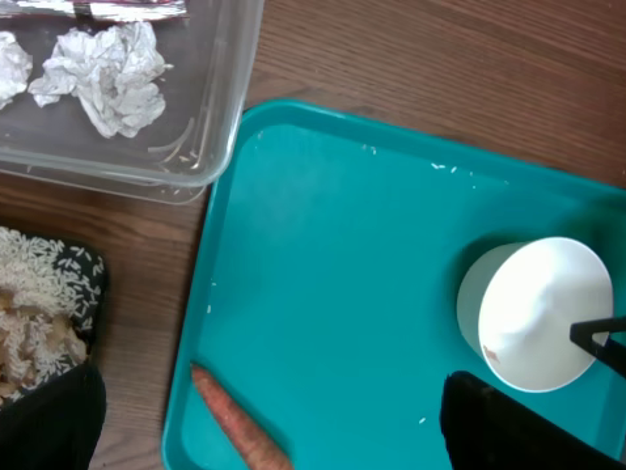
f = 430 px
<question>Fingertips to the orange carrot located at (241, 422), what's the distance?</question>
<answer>0.238 m</answer>
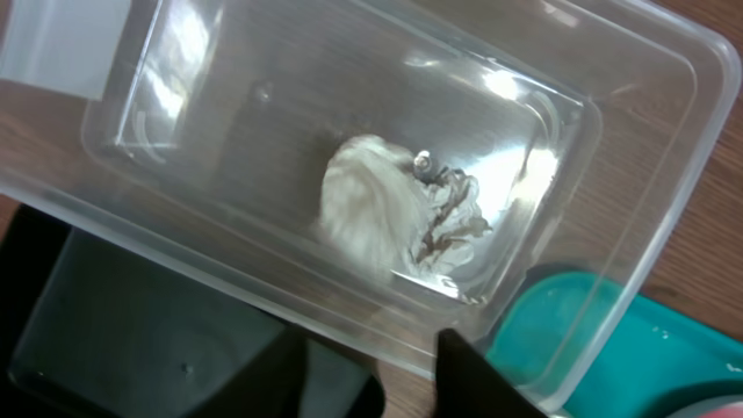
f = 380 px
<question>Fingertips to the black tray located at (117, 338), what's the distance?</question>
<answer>0.284 m</answer>
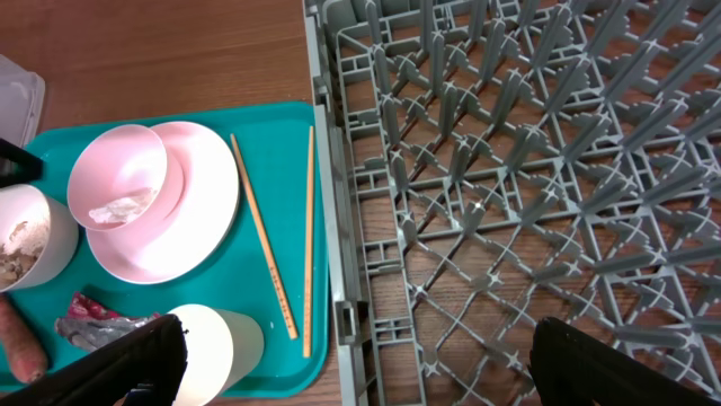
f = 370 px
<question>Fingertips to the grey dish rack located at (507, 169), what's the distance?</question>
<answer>0.294 m</answer>
